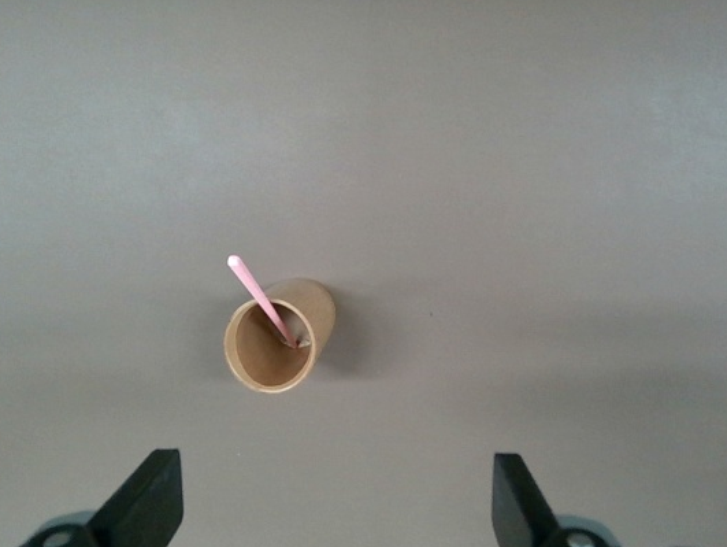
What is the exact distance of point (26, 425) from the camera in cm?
63.2

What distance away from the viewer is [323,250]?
1.873 feet

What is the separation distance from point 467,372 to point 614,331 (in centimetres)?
16.3

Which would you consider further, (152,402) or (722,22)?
(152,402)

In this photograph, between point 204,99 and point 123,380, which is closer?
point 204,99

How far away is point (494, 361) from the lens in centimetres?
57.5

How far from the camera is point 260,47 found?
0.542 meters

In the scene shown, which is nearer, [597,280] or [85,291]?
[597,280]

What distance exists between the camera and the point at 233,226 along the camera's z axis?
57.4 cm

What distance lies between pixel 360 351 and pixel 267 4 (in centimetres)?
37.3

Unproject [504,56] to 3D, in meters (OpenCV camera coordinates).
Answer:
(0.141, -0.217, 0.525)

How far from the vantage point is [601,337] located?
0.562 m

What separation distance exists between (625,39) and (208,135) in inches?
17.04

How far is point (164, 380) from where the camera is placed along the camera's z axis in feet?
2.000

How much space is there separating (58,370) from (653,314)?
0.669 meters

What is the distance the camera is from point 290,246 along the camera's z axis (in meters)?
0.573

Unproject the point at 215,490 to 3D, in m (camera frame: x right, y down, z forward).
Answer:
(-0.174, 0.255, 0.627)

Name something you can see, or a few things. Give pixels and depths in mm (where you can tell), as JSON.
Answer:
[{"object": "pale-pink chopstick", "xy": [263, 302], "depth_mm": 444}, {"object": "tan-brown cup", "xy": [277, 339]}]
